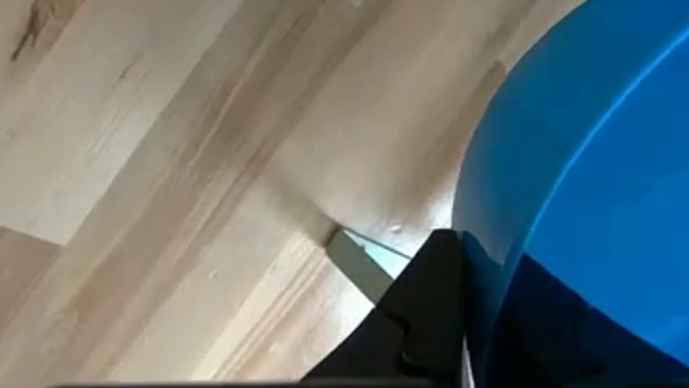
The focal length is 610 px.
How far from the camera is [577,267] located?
0.438 feet

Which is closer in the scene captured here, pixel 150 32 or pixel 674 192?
pixel 674 192

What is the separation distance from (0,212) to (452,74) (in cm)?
20.5

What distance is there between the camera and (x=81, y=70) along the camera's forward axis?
0.722ft

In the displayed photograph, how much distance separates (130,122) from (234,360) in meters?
0.142

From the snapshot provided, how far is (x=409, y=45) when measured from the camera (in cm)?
28.7

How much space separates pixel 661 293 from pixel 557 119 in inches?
3.30

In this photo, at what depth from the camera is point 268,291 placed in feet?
1.025

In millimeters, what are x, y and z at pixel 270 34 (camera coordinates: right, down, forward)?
(-30, -65, 249)

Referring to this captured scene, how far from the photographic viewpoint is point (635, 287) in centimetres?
14.0

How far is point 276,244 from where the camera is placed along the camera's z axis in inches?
11.87

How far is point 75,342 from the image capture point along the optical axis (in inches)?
10.55

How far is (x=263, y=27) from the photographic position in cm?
24.6

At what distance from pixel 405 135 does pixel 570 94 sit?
23.1cm

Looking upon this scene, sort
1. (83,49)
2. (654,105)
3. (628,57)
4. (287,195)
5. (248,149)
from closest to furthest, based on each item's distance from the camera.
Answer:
(628,57), (654,105), (83,49), (248,149), (287,195)

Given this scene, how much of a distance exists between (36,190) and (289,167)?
10.1 cm

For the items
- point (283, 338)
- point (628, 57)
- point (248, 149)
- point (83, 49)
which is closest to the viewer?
point (628, 57)

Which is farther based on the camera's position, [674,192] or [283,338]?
[283,338]

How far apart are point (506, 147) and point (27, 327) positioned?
0.226 meters

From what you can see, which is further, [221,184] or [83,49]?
[221,184]

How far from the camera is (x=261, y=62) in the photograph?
253mm

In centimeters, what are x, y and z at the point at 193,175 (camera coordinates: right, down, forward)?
(-6.1, -0.8, 26.2)

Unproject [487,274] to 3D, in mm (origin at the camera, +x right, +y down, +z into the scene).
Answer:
(19, 11, 82)
